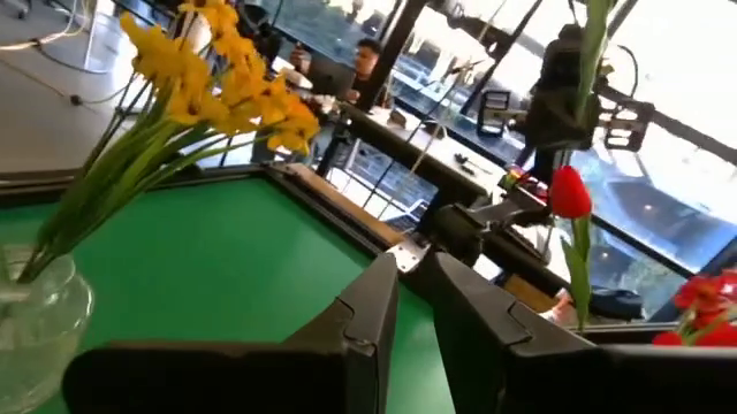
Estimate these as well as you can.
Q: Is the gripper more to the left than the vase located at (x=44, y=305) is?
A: nope
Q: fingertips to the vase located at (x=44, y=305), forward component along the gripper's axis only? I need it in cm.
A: 8.5cm
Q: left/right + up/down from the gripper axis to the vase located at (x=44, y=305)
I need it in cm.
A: left 20.0cm / down 6.9cm
